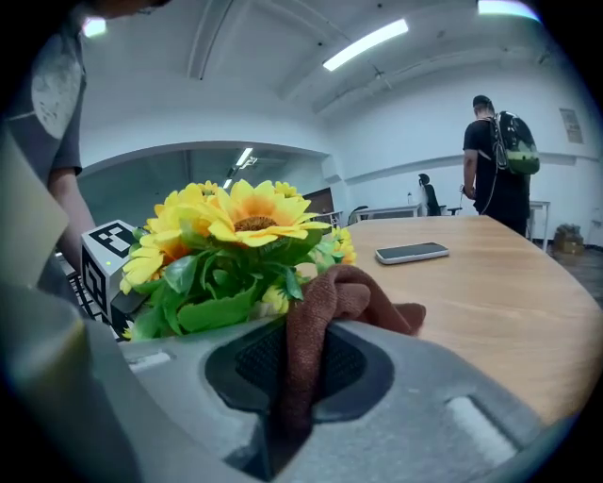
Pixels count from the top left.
line length the surface at x=308, y=154 to the surface at x=259, y=145: 1.2 m
range offset the surface at x=350, y=136 behind the surface at x=198, y=147: 1.1 m
the surface at x=368, y=187 depth estimate: 2.9 m
closest to lens, the surface at x=293, y=150 or the surface at x=259, y=145: The surface at x=259, y=145
more distant of the surface at x=293, y=143 / the surface at x=308, y=154: The surface at x=308, y=154
distance the surface at x=293, y=143 to the surface at x=198, y=147: 1.6 m
